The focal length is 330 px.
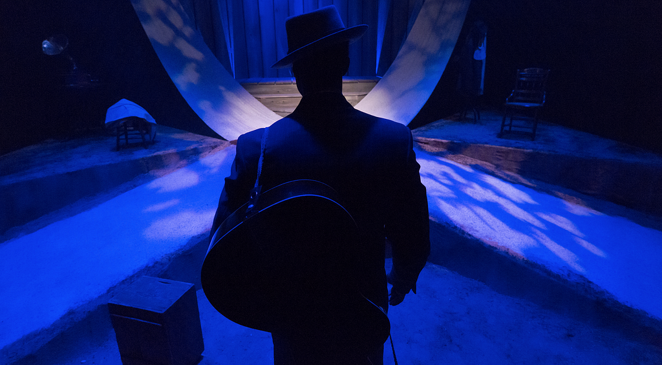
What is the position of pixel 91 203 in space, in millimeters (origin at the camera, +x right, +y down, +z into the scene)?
(-2007, 179, 2781)

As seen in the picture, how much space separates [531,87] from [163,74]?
4.45 meters

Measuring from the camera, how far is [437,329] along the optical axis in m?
1.92

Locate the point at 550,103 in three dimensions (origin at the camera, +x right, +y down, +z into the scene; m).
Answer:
(2.96, -1.06, 4.48)

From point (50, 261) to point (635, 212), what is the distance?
4.01 meters

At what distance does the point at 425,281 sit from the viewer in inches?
92.6

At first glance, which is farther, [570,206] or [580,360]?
[570,206]

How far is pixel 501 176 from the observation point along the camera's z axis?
312 cm

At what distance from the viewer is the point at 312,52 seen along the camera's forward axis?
739 mm

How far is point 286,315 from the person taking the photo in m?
0.70

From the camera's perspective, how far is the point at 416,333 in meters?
1.90

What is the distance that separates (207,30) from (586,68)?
597 centimetres

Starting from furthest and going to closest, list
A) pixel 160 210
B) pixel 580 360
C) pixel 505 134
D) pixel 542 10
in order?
pixel 542 10 → pixel 505 134 → pixel 160 210 → pixel 580 360

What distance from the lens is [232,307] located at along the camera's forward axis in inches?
26.7

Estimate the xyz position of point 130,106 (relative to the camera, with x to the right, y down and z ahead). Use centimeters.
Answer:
(-210, -80, 347)

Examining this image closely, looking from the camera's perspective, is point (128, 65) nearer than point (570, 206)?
No

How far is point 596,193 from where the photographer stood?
2.76 meters

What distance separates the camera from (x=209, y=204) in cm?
259

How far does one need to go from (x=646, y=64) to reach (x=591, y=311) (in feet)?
9.58

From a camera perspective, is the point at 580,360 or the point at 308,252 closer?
the point at 308,252

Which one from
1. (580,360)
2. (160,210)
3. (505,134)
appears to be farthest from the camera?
(505,134)

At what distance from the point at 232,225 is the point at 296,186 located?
0.46 ft

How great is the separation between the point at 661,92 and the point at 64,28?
6582mm
